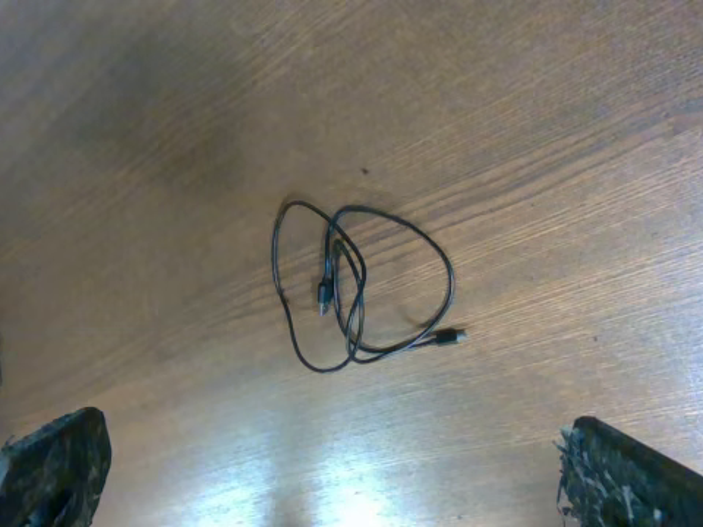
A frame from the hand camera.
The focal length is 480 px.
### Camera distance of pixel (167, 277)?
47.0 cm

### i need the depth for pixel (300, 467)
46.5 cm

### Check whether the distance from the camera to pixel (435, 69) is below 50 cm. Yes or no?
Yes

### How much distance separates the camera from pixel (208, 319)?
46.4 cm

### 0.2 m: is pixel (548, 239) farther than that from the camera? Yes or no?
Yes

